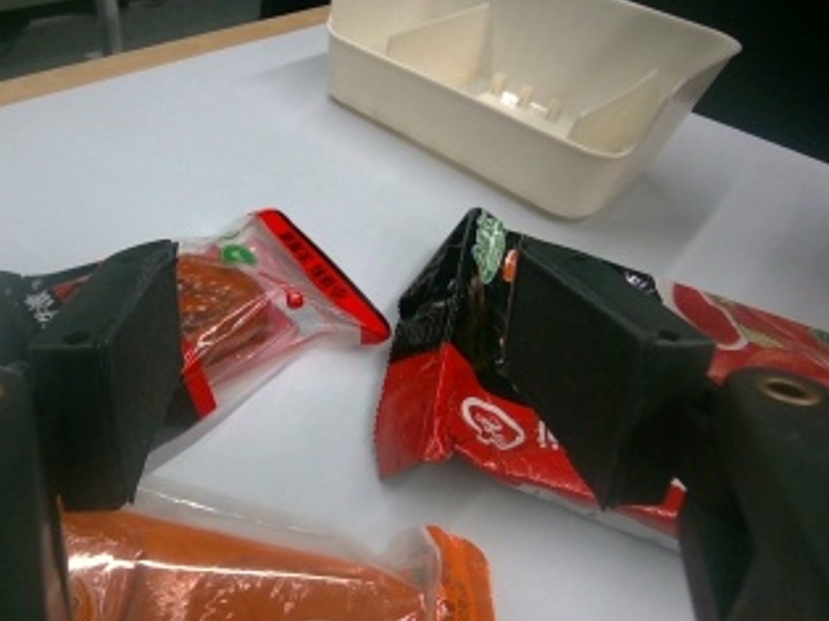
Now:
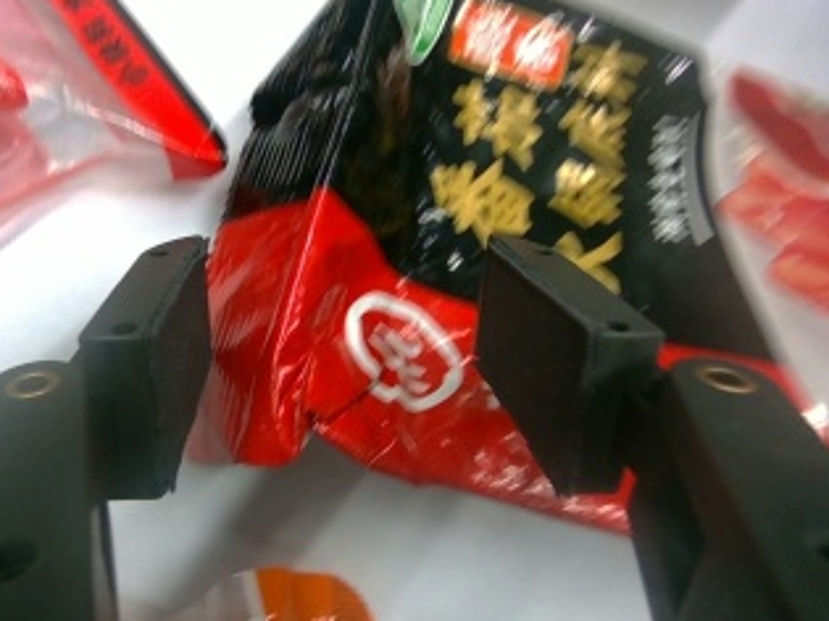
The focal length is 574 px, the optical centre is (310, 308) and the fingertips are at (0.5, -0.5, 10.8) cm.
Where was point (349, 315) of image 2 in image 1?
[463, 404]
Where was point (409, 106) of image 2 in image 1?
[484, 305]
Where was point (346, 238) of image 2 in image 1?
[459, 366]
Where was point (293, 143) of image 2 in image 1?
[425, 324]
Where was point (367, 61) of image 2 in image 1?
[461, 283]
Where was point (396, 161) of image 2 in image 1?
[479, 334]
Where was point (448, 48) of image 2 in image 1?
[503, 275]
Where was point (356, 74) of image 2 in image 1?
[457, 290]
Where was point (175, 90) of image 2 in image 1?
[361, 300]
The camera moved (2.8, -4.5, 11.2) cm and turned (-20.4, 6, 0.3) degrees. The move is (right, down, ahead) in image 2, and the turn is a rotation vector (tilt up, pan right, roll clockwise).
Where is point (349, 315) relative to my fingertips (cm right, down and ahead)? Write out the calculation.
Same point in image 1: (463, 404)
Lens distortion: small
Without the rotation = (463, 404) rotated by (20.4, -6, -0.3) degrees = (400, 197)
Parallax in y = 197 − 315 = -118 px
Pixels from centre = 197 − 308 = -111 px
Depth = (focal length × move down − pixels from centre × move ahead) ÷ parallax = (574 × (-4.5) − (-111) × 11.2) ÷ (-118) = (-2583 − (-1243.2)) ÷ (-118) = -1339.8 ÷ (-118) = 11.4 cm
Right of the camera = (x − centre x) × depth ÷ focal length = (349 − 310) × 11.4 ÷ 574 = 0.8 cm
Down from the camera = (y − centre y) × depth ÷ focal length = (315 − 308) × 11.4 ÷ 574 = 0.1 cm
From the fingertips = (right, down, depth) − fingertips = (0.8, 0.1, 11.4) − (0.5, -0.5, 10.8) = (0.3, 0.6, 0.6) cm
Would the fingertips close on that exact spot? yes
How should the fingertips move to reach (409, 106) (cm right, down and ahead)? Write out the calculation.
Same point in image 1: (484, 305)
Lens distortion: small, but the parallax is too slight for a reliable depth
Estimated depth ≈ 14.1 cm
Right of the camera = (x − centre x) × depth ÷ focal length = (409 − 310) × 14.1 ÷ 574 = 2.4 cm
Down from the camera = (y − centre y) × depth ÷ focal length = (106 − 308) × 14.1 ÷ 574 = -5.0 cm
From the fingertips = (right, down, depth) − fingertips = (2.4, -5.0, 14.1) − (0.5, -0.5, 10.8) = (1.9, -4.5, 3.3) cm
Would the fingertips close on that exact spot? no
